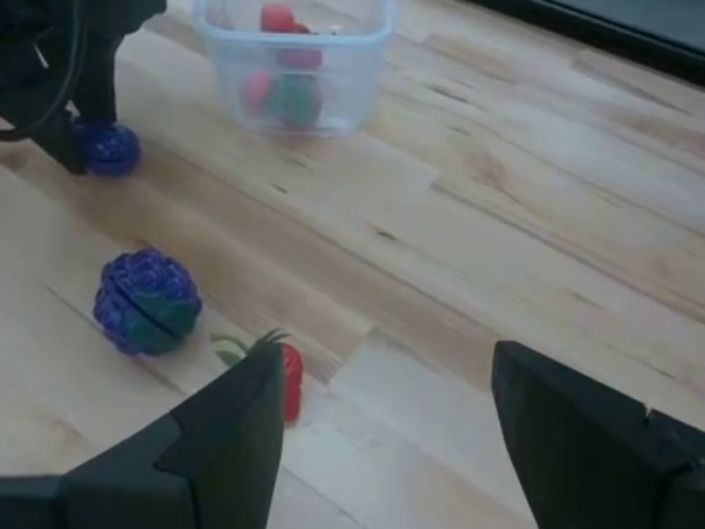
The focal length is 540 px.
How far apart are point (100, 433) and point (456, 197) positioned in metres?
0.25

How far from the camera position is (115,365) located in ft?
0.89

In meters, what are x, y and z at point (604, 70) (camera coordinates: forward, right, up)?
(0.470, 0.217, 0.167)

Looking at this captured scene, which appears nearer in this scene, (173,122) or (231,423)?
(231,423)

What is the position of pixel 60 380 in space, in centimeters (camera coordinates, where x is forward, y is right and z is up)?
(26.4, -14.6, -5.8)

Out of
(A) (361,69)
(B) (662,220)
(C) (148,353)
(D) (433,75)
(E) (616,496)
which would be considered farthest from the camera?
(D) (433,75)

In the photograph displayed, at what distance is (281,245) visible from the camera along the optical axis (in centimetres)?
32.9

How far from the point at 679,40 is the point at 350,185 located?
332mm

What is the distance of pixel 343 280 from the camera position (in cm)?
31.7

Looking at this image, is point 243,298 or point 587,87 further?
point 587,87

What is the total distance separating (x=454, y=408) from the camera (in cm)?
27.5

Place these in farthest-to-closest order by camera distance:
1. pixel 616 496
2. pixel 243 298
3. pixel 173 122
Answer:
1. pixel 173 122
2. pixel 243 298
3. pixel 616 496

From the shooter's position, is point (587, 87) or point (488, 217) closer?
point (488, 217)

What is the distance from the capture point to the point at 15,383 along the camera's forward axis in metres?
0.26

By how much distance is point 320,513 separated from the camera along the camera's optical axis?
239 mm

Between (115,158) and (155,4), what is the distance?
104 mm

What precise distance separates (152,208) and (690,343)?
13.00 inches

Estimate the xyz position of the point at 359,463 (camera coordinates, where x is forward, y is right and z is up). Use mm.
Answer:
(253, 3, -94)

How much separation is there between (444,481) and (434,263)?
12.8cm

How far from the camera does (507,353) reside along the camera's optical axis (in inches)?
3.97

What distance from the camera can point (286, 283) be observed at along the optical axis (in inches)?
12.29

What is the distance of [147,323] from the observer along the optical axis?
0.803 feet

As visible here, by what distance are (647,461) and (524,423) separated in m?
0.03
